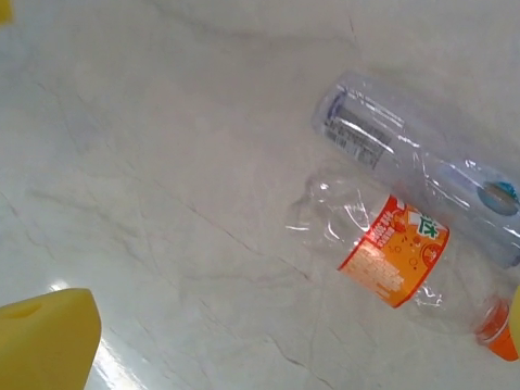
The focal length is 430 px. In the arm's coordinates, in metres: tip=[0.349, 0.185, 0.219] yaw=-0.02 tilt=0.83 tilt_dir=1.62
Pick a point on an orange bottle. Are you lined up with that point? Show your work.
Orange bottle: pixel (393, 254)
Where the gripper would land if lowered straight down: (325, 311)
Error right in the picture ≈ 0.040 m
Error up in the picture ≈ 0.030 m
Picture right, in the arm's axes = (cos(yaw), sin(yaw)) = (cos(-0.02), sin(-0.02)) = (1.000, -0.020)
Picture up, in the arm's axes = (-sin(yaw), cos(yaw)) = (0.020, 1.000)
Move = error right × picture right + error up × picture up = 0.040 × (1.000, -0.020) + 0.030 × (0.020, 1.000) = (0.041, 0.029) m
Target = tip + move = (0.349, 0.185) + (0.041, 0.029) = (0.390, 0.214) m
Distance to move = √(0.041² + 0.029²) = 0.050 m
Lined up (within 0.02 m)? 0.050 ≥ 0.02, so no
